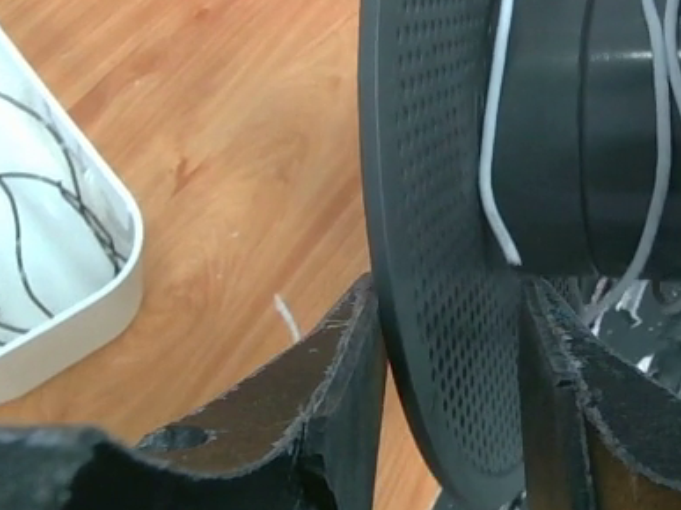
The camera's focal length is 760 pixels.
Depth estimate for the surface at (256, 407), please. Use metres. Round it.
~0.09 m
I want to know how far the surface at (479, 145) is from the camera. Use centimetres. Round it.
~17 cm
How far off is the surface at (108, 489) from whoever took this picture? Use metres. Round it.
~0.04 m
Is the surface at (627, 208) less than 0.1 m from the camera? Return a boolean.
false
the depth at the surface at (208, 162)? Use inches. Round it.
~17 in
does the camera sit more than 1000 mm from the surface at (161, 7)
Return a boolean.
false
